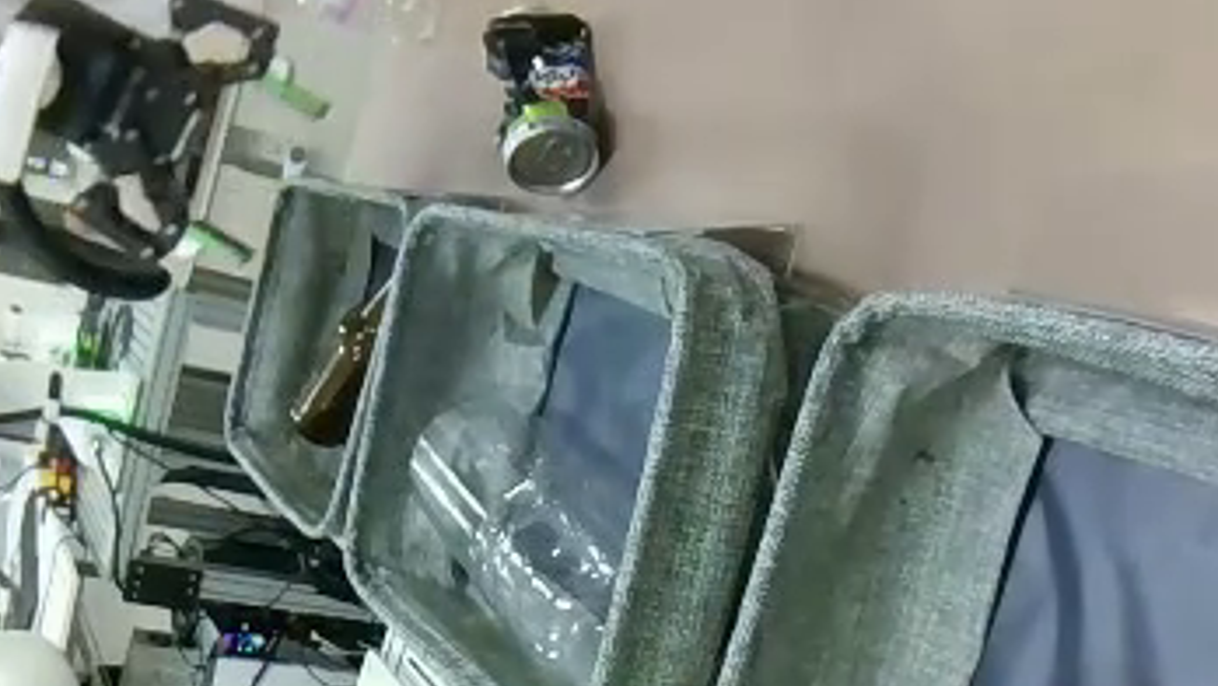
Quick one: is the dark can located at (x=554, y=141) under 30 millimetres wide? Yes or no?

no

